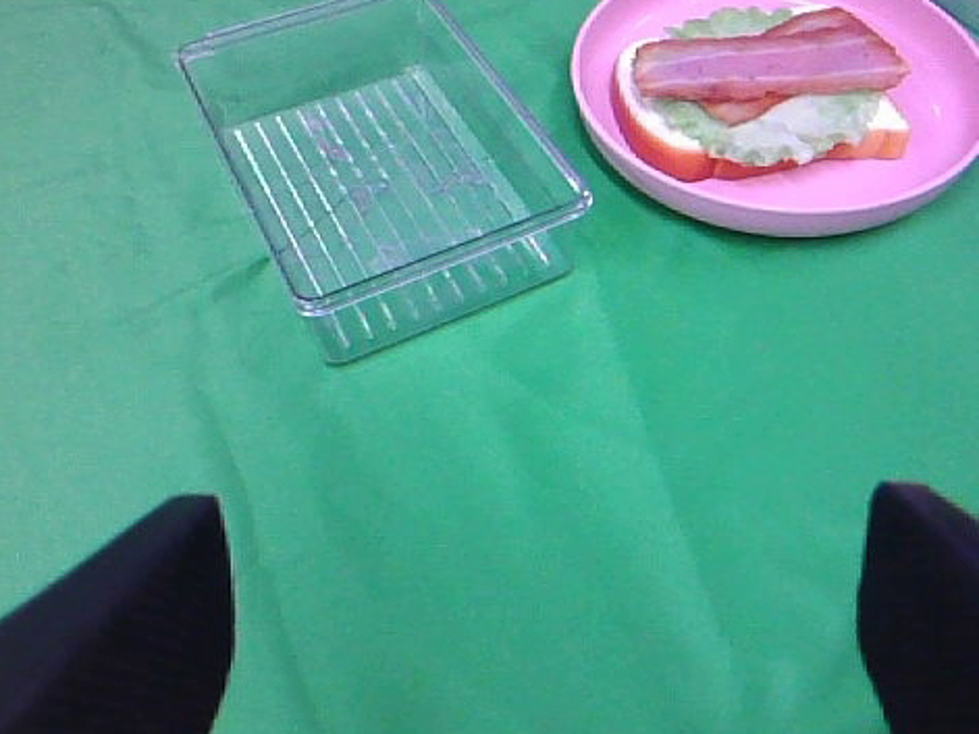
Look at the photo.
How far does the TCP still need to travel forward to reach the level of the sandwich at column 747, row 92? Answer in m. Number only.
0.404
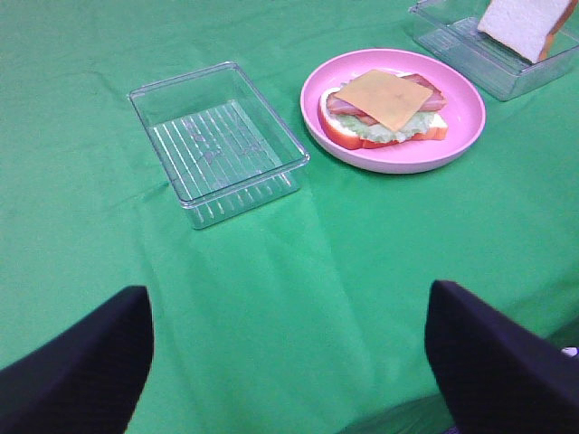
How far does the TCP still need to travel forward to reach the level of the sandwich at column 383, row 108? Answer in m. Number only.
0.398
